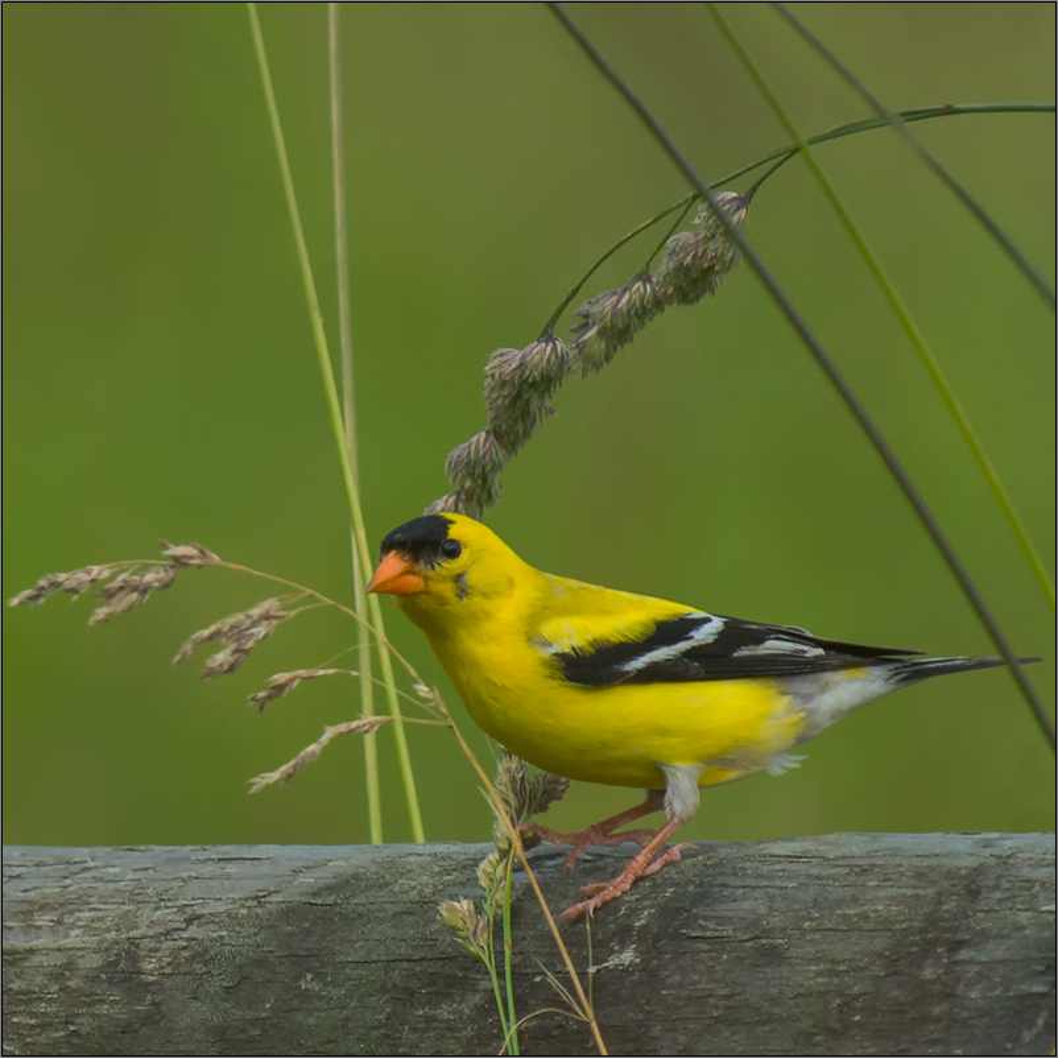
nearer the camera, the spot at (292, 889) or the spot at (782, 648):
the spot at (292, 889)
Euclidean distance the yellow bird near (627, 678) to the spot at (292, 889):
7.2 centimeters
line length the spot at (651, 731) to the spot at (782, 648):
3.6 centimeters
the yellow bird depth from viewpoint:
32.0 centimeters
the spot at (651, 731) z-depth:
31.5 centimeters
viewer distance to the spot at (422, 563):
32.3 centimeters
